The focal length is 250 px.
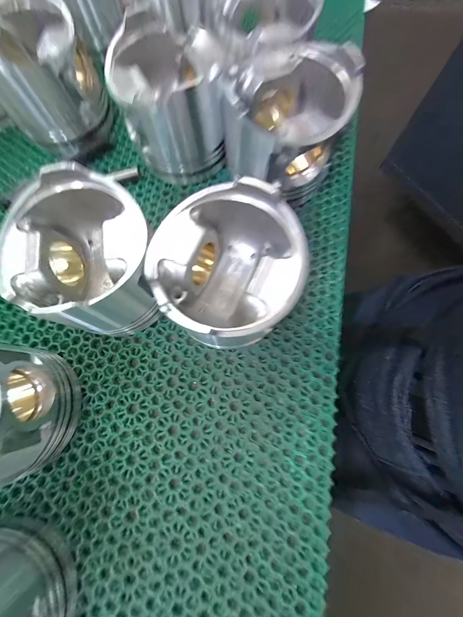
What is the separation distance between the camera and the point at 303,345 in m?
0.248

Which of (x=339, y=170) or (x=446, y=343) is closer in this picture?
(x=446, y=343)

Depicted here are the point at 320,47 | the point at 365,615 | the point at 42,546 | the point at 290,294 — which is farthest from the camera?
the point at 365,615

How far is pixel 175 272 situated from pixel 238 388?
0.125 m

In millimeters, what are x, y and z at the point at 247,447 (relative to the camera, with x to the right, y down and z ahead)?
(15, 125, 226)

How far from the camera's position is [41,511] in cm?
21.5

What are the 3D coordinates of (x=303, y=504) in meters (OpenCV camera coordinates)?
(0.061, 0.165, 0.211)

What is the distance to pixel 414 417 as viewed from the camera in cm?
27.0

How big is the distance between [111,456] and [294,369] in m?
0.185

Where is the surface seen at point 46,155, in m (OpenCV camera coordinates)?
(-0.229, -0.190, 0.311)

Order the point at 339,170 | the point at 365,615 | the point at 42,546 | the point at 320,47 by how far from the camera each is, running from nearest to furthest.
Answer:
the point at 42,546, the point at 320,47, the point at 339,170, the point at 365,615

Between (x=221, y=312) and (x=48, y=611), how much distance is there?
0.240 meters

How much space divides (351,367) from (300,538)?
242 mm

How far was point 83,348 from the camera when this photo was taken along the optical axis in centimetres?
25.2

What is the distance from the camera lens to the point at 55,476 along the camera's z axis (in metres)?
0.221

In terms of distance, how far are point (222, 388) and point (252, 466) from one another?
70 millimetres

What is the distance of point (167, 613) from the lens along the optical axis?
0.195 metres

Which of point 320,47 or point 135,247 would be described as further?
point 320,47

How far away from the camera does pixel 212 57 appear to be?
0.229 meters

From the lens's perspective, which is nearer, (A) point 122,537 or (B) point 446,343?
(A) point 122,537

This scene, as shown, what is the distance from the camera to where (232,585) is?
7.85 inches

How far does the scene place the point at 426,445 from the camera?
0.253 metres

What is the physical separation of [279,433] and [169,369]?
11.7 centimetres
